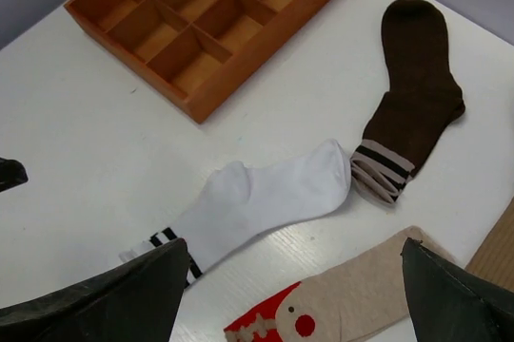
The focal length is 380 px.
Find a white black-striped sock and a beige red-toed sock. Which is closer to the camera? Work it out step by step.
White black-striped sock: pixel (262, 200), depth ≈ 44.4 cm
Beige red-toed sock: pixel (356, 295), depth ≈ 39.7 cm
Comparison: 39.7 < 44.4
Answer: beige red-toed sock
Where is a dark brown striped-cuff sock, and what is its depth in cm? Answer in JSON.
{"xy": [413, 91], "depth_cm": 47.0}
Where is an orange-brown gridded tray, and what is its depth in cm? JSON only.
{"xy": [205, 26], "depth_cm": 50.8}
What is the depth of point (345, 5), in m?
0.540
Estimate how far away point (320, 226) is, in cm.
43.4
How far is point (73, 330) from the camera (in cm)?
7.9
